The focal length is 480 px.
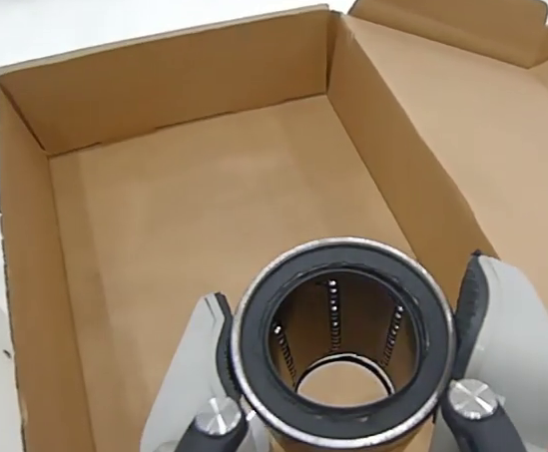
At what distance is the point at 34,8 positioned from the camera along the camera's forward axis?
0.462 m

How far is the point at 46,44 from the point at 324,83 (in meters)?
0.230

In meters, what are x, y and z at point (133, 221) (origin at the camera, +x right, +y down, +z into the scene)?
(-0.088, -0.002, 0.320)

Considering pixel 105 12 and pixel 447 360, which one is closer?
pixel 447 360

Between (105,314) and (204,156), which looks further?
(204,156)

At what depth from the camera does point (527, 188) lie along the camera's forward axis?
254 mm

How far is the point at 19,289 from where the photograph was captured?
0.230 m

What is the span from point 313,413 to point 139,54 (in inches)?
10.99

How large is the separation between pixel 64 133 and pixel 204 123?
0.291 ft

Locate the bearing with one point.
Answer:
(379, 331)

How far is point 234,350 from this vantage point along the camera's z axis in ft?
0.345

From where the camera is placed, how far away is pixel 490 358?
91mm

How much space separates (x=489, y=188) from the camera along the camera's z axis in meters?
0.241

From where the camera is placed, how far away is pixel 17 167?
0.956 feet

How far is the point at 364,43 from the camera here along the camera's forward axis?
0.310 m

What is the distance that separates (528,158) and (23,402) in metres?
0.290

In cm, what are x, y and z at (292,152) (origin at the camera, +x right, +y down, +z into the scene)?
(1.2, -5.1, 34.4)

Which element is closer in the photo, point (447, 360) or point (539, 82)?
point (447, 360)
